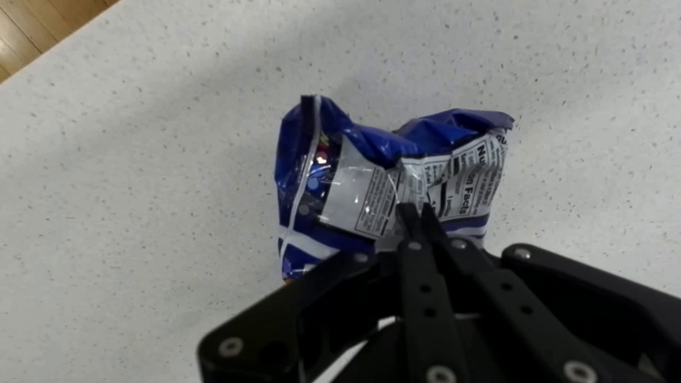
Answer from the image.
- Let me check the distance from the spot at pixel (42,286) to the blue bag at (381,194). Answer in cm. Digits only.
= 30.0
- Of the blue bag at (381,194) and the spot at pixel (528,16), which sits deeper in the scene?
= spot at pixel (528,16)
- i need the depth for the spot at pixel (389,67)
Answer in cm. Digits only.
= 23.7
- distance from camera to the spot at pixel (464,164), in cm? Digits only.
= 16.4
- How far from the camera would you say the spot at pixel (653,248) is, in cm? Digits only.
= 31.2
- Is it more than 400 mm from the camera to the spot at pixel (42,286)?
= Nope
